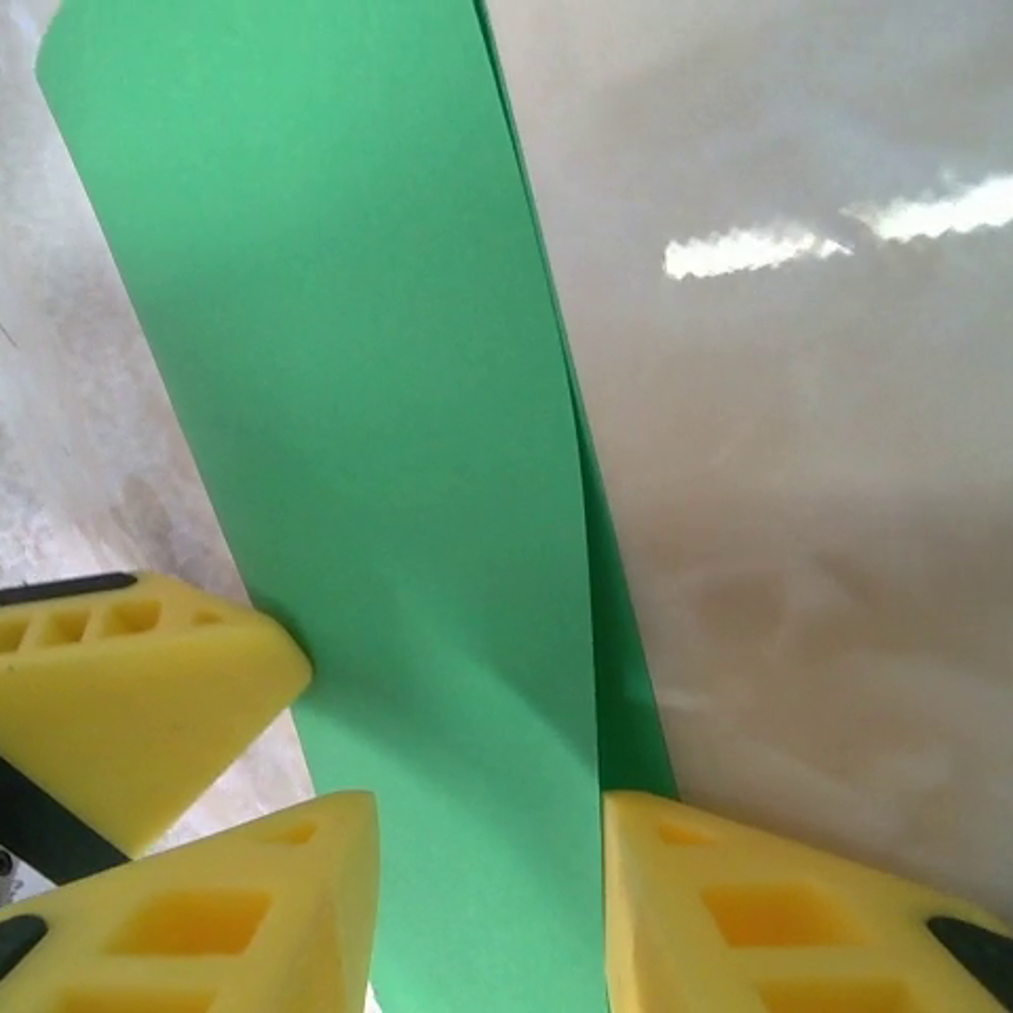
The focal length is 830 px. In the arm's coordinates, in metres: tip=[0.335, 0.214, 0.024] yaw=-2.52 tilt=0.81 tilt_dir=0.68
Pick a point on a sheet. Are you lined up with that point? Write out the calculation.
Sheet: pixel (357, 423)
Spot straight below the gripper: (569, 766)
Gap right in the image ≈ -0.037 m
Gap up in the image ≈ 0.035 m
Image right, in the arm's axes = (cos(yaw), sin(yaw)) = (cos(-2.52), sin(-2.52)) = (-0.813, -0.582)
Image up, in the arm's axes = (-sin(yaw), cos(yaw)) = (0.582, -0.813)
Move = gap right * image right + gap up * image up = -0.037 * (-0.813, -0.582) + 0.035 * (0.582, -0.813) = (0.050, -0.007) m
Goal = tip + move = (0.335, 0.214) + (0.050, -0.007) = (0.385, 0.207) m
Length of the move = sqrt(0.050^2 + (-0.007)^2) = 0.050 m
Lined up (within 0.02 m)? 0.050 >= 0.02, so no
